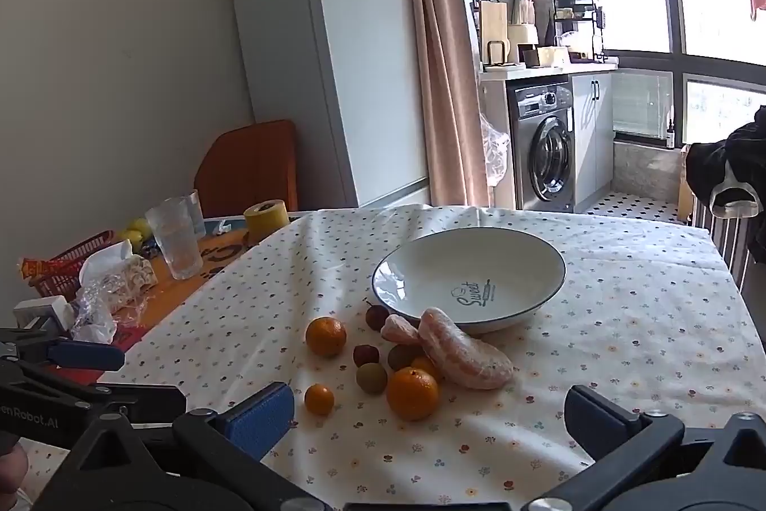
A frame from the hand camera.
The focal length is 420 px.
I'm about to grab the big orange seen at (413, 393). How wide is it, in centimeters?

4.3 centimeters

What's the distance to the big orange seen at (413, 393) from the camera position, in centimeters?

Around 31.6 centimeters.

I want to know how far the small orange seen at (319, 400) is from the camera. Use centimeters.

33.7 centimeters, roughly.

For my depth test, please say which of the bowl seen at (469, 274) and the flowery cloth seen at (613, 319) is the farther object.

The bowl is deeper.

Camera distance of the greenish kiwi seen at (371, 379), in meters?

Looks like 0.353 meters.

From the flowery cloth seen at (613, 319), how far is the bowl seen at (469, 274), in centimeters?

~18.1 centimeters

